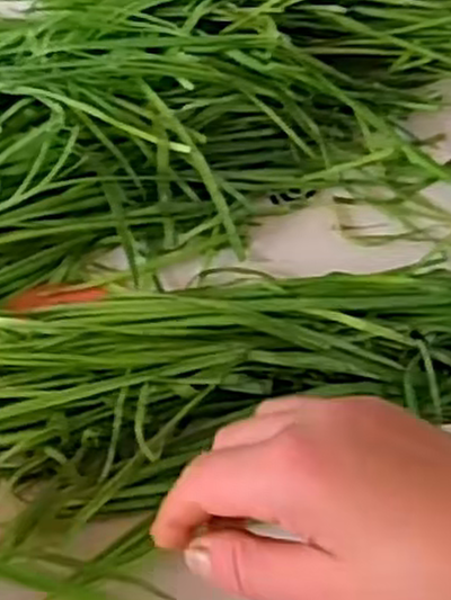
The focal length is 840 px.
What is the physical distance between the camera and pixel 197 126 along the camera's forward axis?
1.573 feet

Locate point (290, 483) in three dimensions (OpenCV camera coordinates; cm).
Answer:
(1.9, 5.5, 26.2)

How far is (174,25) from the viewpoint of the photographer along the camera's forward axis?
51.5 cm

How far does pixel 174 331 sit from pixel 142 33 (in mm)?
220

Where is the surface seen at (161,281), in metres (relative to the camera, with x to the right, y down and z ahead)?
(-0.035, -0.010, 0.456)

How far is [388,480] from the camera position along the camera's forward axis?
0.254 meters

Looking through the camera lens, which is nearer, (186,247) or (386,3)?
(186,247)

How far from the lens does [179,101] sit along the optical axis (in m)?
0.480

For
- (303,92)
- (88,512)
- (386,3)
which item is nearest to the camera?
(88,512)

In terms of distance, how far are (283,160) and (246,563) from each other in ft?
0.911

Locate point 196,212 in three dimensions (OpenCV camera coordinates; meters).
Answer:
(-0.016, -0.049, 0.462)

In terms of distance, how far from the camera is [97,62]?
0.499 metres

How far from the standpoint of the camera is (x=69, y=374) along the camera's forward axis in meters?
0.389

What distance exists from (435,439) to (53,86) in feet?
0.990

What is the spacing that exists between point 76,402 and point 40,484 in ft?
0.134

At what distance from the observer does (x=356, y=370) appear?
16.05 inches

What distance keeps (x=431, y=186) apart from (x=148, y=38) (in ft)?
0.641

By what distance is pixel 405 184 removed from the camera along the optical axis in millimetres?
514

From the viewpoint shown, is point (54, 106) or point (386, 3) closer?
point (54, 106)

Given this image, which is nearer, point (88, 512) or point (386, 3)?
point (88, 512)

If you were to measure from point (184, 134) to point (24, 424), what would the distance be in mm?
186

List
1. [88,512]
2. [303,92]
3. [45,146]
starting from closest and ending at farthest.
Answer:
[88,512] < [45,146] < [303,92]

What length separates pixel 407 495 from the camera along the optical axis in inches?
9.93
